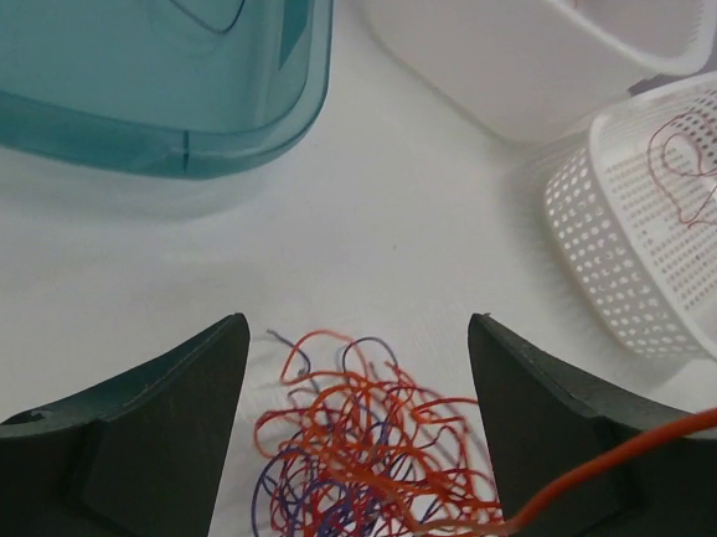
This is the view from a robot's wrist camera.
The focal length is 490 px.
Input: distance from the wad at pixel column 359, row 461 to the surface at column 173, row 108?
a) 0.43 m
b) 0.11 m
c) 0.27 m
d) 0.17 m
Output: c
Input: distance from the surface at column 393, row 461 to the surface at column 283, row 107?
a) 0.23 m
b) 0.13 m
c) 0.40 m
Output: a
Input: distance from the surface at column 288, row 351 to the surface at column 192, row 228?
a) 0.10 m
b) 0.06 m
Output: a
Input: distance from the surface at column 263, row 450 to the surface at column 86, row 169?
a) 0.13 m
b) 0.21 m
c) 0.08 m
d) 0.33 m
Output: b
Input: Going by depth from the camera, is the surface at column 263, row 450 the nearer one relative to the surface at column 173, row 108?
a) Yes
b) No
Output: a
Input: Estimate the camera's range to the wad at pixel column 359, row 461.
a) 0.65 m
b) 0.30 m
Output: b
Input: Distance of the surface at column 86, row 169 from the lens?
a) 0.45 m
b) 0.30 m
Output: b
